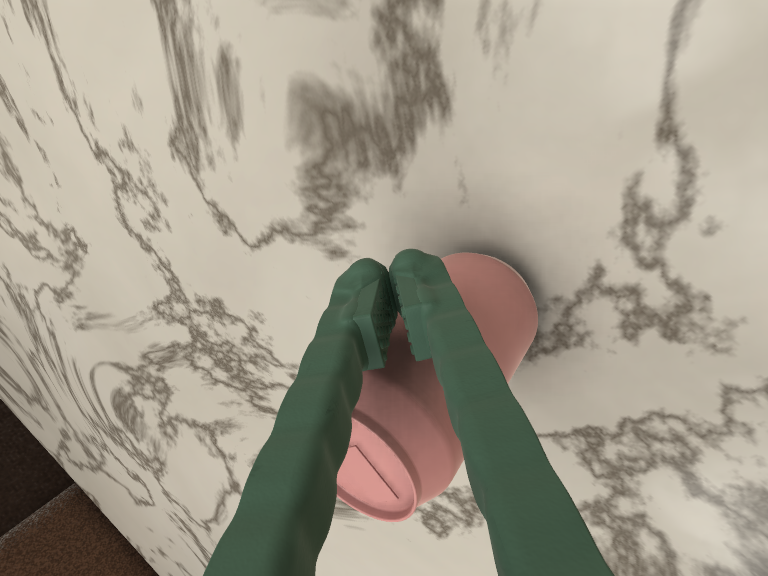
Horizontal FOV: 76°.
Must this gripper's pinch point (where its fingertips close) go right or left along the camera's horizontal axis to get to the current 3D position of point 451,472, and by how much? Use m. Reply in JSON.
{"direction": "right", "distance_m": 0.020}

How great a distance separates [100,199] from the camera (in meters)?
0.425

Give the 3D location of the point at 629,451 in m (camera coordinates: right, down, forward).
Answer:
(0.125, 0.083, 0.250)

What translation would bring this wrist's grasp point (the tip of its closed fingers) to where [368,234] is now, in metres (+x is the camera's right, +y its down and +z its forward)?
(-0.012, -0.031, 0.106)

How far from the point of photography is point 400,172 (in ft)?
0.820

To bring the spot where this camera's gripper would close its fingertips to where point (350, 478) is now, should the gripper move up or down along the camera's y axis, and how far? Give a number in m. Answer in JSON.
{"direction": "down", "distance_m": 0.069}

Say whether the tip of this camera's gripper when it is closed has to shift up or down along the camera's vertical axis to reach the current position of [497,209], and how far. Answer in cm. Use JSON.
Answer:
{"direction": "up", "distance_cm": 3.7}

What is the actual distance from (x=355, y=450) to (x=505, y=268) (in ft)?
0.350

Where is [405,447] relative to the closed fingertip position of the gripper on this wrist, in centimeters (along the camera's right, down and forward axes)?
(0.3, 5.0, -1.9)

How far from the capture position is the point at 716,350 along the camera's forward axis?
0.205 meters

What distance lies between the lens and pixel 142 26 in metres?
0.304

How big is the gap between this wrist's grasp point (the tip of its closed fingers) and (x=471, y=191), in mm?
85

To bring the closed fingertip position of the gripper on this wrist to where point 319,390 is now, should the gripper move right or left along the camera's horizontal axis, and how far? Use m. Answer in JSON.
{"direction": "left", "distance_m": 0.018}

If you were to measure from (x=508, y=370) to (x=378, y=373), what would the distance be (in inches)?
2.56

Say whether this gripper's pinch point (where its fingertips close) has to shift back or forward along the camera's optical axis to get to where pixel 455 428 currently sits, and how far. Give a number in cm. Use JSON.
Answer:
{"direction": "back", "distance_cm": 7.0}

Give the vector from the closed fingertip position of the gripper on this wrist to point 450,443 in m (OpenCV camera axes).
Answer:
(0.019, 0.051, -0.011)

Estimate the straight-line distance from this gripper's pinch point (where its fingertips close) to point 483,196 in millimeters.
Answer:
84

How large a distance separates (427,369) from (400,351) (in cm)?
1.1

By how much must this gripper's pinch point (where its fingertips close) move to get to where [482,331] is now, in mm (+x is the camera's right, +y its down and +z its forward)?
(35, 17, 19)

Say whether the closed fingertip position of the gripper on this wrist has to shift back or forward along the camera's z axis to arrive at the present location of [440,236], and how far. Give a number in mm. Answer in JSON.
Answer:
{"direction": "forward", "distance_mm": 80}
